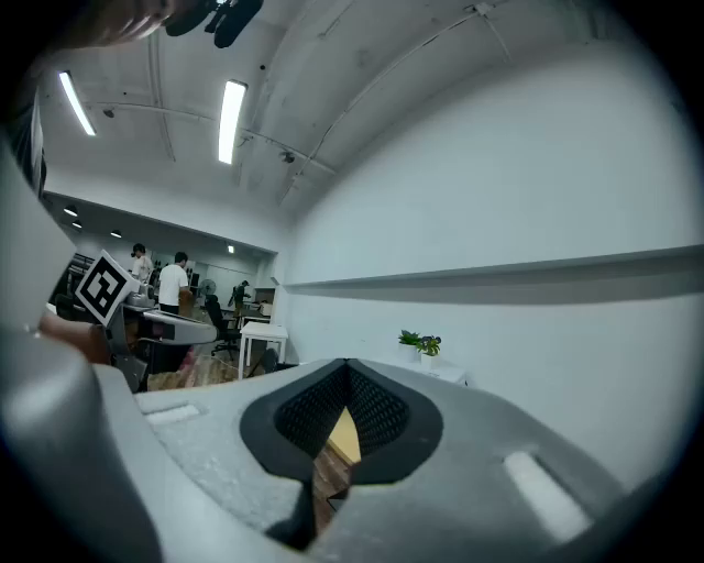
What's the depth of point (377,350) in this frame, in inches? Point (377,350) sits about 48.0 inches away.
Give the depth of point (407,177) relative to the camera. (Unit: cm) About 108.5 centimetres.
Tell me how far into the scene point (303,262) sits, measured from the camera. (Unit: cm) Close to 240.3 centimetres.
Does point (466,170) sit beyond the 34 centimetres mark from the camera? Yes.
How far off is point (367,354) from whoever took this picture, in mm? 1284 millimetres or so.
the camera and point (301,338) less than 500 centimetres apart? Yes.
